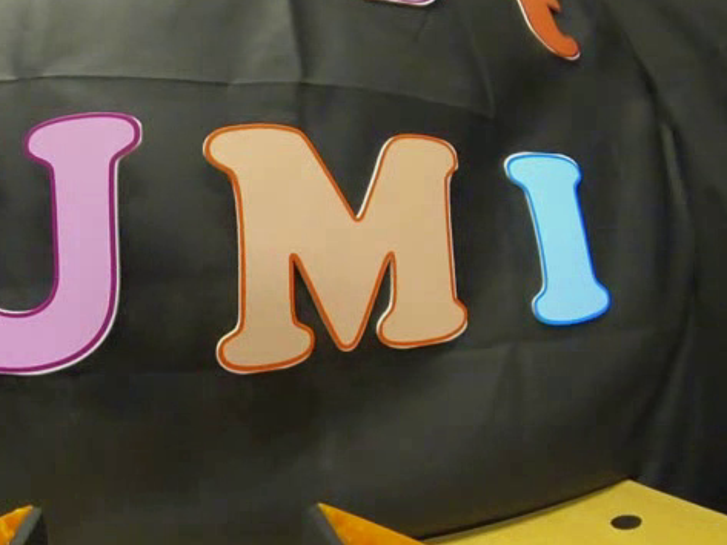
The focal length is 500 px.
Not the pixel distance, the real one: how far is the spot at pixel (260, 272) from the spot at pixel (257, 212)? Roughly is fine.
roughly 7 cm

Does the camera see the spot at pixel (366, 456) from a shorter distance than the spot at pixel (126, 306)? Yes or no?
No.

How far into the scene is the spot at pixel (349, 261), counting from the camera? Roughly is fine.
It's roughly 56 cm from the lens.

Is the spot at pixel (257, 212) in excess of 20 cm from the lens? Yes or no?
Yes.

Let me know the depth of the spot at pixel (228, 48). Roughly is fine.
Looks like 55 cm.

